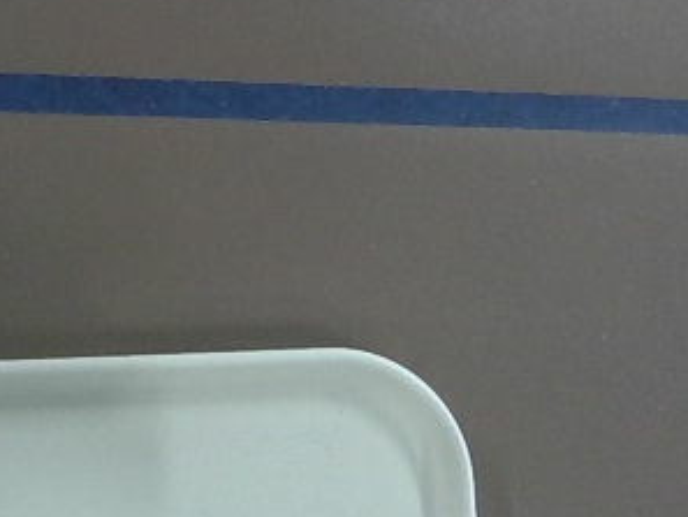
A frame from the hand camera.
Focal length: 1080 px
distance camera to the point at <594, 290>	28.7 cm
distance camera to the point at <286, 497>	25.9 cm
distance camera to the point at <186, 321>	26.1 cm
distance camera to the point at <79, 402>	25.1 cm
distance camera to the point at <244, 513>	25.6 cm
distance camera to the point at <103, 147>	26.3 cm
